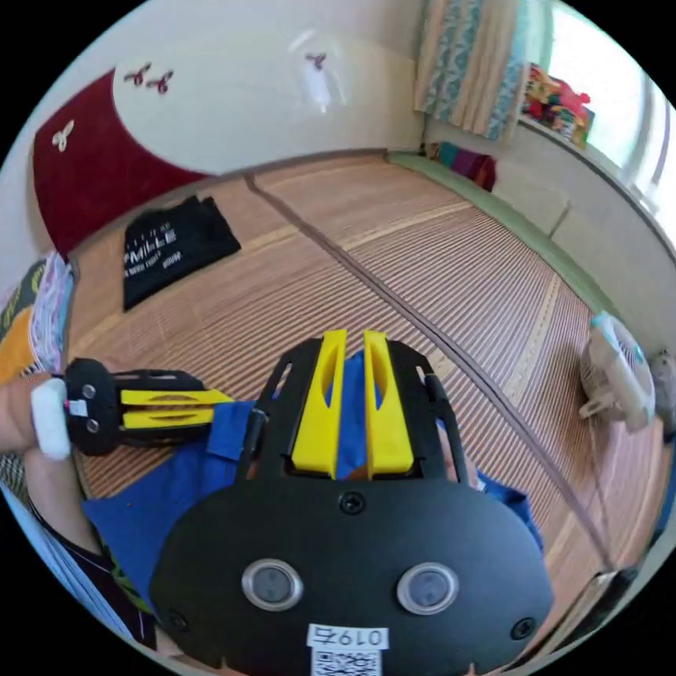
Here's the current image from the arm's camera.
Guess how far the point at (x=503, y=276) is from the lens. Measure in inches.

23.9 in, roughly.

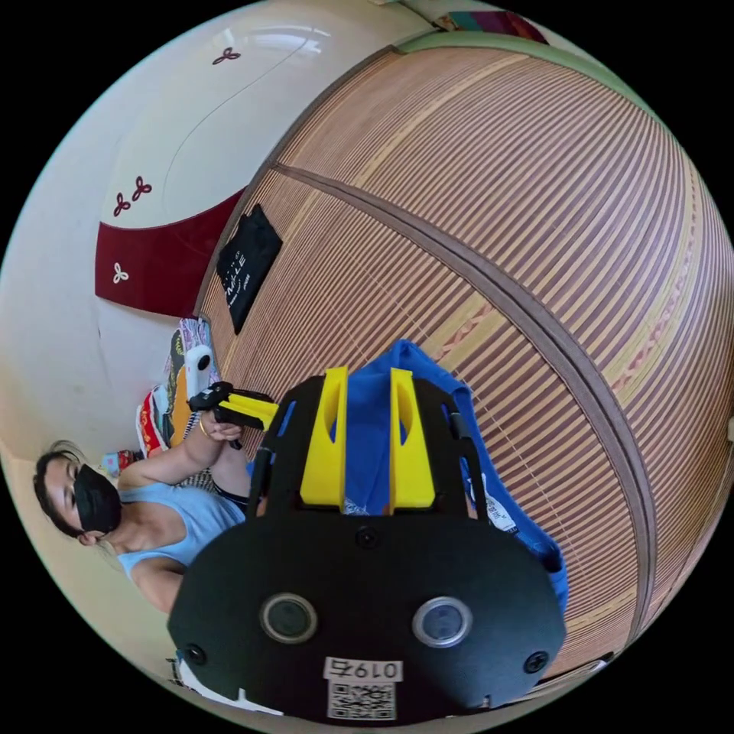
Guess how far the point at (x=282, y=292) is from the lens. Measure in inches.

26.2 in, roughly.

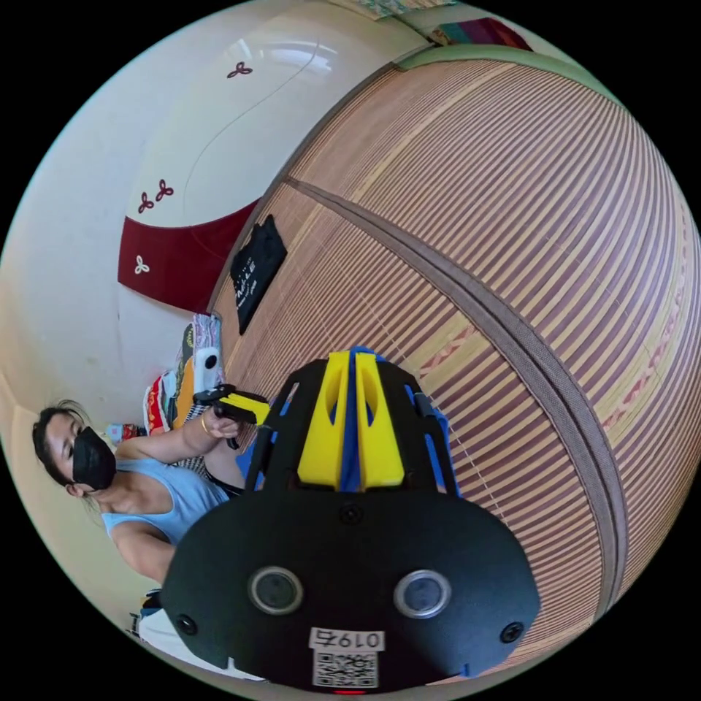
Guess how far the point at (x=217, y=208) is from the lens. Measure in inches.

34.2 in, roughly.

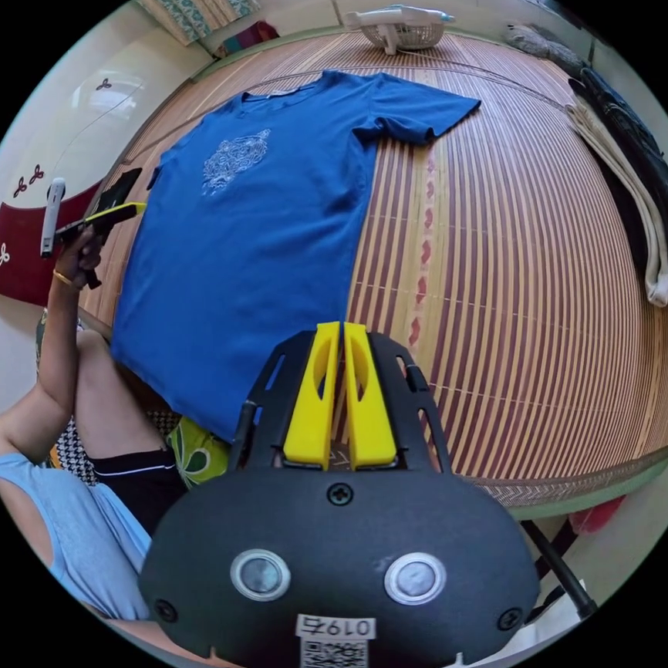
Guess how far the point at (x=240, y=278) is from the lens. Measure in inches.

13.2 in, roughly.

